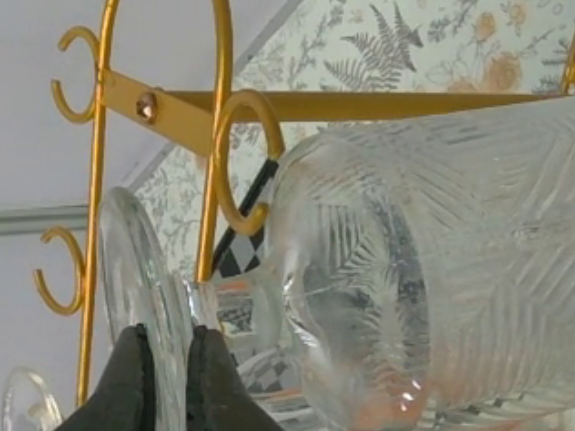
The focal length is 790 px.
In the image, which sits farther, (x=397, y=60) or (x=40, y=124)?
(x=40, y=124)

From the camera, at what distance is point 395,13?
0.633 m

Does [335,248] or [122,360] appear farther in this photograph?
[335,248]

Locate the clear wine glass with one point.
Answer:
[492,259]

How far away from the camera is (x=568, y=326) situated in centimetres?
15.5

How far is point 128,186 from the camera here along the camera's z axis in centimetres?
108.6

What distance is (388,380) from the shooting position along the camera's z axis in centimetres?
14.6

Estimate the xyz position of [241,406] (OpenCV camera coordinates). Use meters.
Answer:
(-0.006, 0.024, 0.098)

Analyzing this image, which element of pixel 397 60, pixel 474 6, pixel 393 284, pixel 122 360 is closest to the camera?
pixel 122 360

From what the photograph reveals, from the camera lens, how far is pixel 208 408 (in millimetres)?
98

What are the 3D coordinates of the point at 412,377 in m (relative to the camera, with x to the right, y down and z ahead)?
(0.022, 0.029, 0.145)

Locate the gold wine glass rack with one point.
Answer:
(417, 106)

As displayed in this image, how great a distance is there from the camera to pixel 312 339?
5.94 inches

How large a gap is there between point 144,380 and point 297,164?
0.069m

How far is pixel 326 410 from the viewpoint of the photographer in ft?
0.499

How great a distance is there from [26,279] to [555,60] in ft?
2.606

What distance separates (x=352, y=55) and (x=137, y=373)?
59.6cm

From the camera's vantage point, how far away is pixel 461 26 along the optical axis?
578 mm
